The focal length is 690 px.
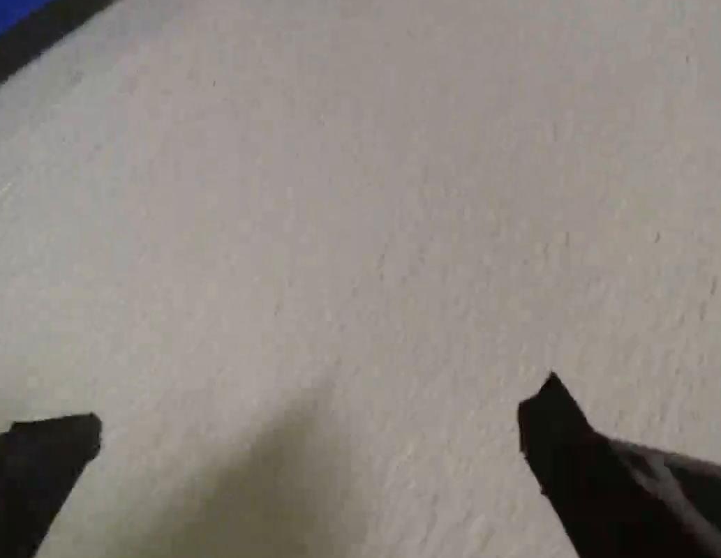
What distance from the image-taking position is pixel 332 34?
286 millimetres

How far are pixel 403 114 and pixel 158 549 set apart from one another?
17.1cm

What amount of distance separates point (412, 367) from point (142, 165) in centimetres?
13.1

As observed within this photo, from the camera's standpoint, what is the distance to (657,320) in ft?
0.639

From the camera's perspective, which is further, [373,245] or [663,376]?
[373,245]

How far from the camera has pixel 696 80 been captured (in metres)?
0.252

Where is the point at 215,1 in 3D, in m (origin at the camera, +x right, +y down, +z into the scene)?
(-0.068, -0.132, 0.309)

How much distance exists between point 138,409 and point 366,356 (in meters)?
0.067

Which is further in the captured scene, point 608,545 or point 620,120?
point 620,120

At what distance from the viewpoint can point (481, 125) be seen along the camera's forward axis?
0.247 m

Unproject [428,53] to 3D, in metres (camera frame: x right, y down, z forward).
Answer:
(0.029, -0.092, 0.273)

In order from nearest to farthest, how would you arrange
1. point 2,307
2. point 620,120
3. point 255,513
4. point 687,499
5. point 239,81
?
1. point 687,499
2. point 255,513
3. point 2,307
4. point 620,120
5. point 239,81

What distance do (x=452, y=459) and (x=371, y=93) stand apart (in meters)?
0.148

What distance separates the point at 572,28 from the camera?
0.275 meters

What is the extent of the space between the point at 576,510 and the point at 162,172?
196mm

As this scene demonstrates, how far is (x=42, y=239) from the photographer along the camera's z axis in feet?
0.756

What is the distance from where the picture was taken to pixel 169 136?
0.843 ft

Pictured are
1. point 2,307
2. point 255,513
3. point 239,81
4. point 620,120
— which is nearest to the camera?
point 255,513

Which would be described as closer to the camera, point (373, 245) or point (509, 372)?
point (509, 372)

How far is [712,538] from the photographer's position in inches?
2.90

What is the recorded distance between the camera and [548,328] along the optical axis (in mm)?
196

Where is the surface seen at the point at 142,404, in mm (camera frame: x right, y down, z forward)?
(-62, 37, 191)

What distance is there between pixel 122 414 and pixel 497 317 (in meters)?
0.112
